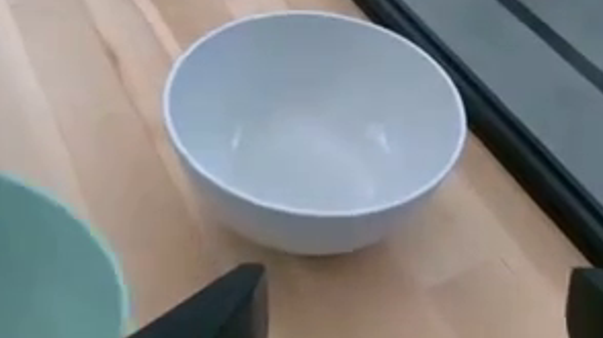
Input: How do the point at (507,162) and the point at (597,89) compare, which is closer to the camera?
Output: the point at (507,162)
Input: What depth does the camera see the point at (579,72) at? [inches]
Output: 74.2 inches
Input: How far back from the lens is the point at (593,287)? [inches]
Output: 3.6 inches
